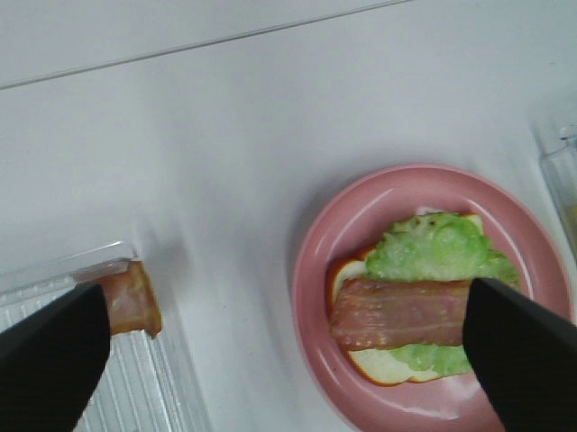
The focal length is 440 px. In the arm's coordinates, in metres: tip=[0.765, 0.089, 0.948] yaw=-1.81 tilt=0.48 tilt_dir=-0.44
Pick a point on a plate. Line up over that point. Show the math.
Plate: at (452, 404)
Going straight down, the gripper lands at: (250, 267)
Gap right in the picture ≈ 0.151 m
Gap up in the picture ≈ -0.098 m
Picture right, in the arm's axes = (cos(yaw), sin(yaw)) = (cos(-1.81), sin(-1.81)) = (-0.237, -0.972)
Picture up, in the arm's axes = (-sin(yaw), cos(yaw)) = (0.972, -0.237)
Move = gap right × picture right + gap up × picture up = 0.151 × (-0.237, -0.972) + (-0.098) × (0.972, -0.237) = (-0.131, -0.124) m
New position = tip + move = (0.765, 0.089) + (-0.131, -0.124) = (0.634, -0.035) m
Length of the move = √((-0.131)² + (-0.124)²) = 0.180 m
Lined up before the move (within 0.02 m)? 0.180 ≥ 0.02, so no
